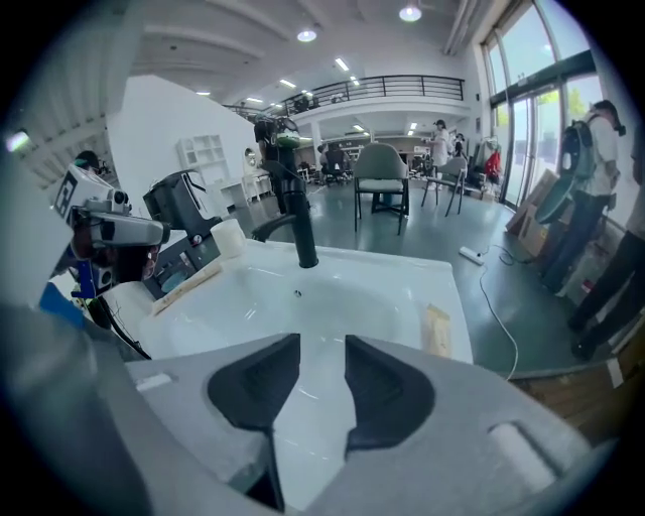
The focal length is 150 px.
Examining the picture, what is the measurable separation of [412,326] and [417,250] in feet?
3.86

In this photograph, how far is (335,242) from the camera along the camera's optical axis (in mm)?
1408

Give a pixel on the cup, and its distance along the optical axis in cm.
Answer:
[229, 237], 37.6 cm

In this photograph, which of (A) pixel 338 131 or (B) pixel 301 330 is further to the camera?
(A) pixel 338 131

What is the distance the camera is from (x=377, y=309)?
0.22 meters

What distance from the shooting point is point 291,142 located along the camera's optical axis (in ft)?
4.85

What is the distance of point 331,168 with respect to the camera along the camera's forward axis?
392.8 cm

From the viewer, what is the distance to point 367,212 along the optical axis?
1981mm

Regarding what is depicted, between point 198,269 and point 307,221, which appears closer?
point 307,221

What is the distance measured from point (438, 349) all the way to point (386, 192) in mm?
1405

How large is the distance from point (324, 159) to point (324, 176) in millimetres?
774

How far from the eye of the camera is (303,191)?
25.0 centimetres

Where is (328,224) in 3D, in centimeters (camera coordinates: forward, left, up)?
(178.7, -4.1, 41.4)

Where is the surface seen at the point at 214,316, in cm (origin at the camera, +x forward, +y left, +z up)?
(24.0, 21.0, -11.1)

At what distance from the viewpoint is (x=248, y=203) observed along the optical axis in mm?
3546

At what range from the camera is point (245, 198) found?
335.3 centimetres

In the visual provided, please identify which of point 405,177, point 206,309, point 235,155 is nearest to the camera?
point 206,309

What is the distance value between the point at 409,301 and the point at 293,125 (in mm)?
2131
